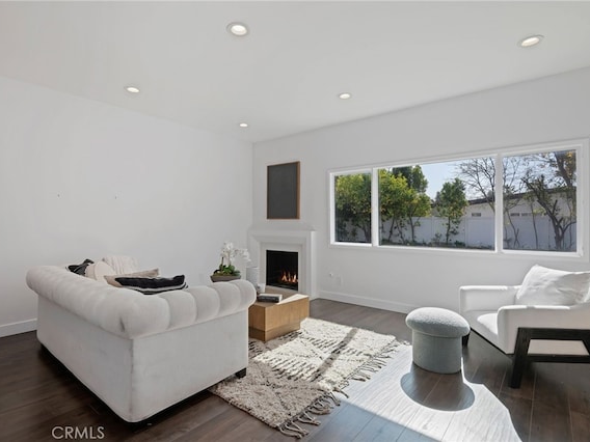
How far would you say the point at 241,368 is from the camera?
7.84ft

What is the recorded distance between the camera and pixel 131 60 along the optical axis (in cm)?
296

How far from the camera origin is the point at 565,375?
2.57 meters

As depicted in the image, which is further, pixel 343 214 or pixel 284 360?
pixel 343 214

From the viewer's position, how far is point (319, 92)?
372 centimetres

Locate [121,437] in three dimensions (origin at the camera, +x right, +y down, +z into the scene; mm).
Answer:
(-968, 1203, 1761)

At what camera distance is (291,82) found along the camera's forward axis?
3449mm

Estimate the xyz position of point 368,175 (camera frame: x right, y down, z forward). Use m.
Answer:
(1.09, -0.68, 4.79)

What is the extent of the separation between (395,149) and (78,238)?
13.7 ft

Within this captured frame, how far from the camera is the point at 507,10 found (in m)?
2.29

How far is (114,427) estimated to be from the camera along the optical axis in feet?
6.03

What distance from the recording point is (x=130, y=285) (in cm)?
211

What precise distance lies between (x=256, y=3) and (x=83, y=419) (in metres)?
2.89

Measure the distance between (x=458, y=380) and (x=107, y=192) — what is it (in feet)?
14.2

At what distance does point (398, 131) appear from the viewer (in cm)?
435

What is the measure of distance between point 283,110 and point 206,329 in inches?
124

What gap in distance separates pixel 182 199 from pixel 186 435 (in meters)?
3.69

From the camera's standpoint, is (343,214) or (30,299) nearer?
(30,299)

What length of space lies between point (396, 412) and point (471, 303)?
1.50 meters

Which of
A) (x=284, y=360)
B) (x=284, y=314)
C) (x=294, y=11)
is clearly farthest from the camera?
(x=284, y=314)

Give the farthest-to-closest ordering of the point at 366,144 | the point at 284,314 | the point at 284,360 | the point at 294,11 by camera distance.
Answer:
1. the point at 366,144
2. the point at 284,314
3. the point at 284,360
4. the point at 294,11

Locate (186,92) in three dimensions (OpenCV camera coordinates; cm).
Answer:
(-128, -151, 373)

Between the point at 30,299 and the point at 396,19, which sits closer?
the point at 396,19
